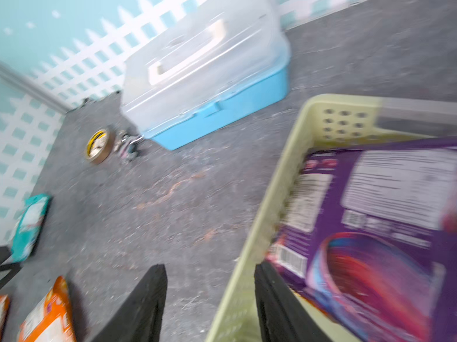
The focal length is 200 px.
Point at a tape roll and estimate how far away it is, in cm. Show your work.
Location: (101, 142)
Edge pixels: (89, 161), (110, 131)
Size in pixels = √((110 − 89)² + (161 − 131)²) = 37 px
Real size ≈ 9.2 cm
Depth = focal length × real size / size in pixels = 200 × 9.2 / 37 = 49.7 cm
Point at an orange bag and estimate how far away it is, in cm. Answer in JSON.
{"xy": [46, 327], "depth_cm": 35.4}
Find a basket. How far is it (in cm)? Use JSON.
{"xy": [339, 120], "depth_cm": 21.6}
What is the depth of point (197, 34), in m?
0.292
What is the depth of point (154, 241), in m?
0.346
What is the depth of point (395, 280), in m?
0.133
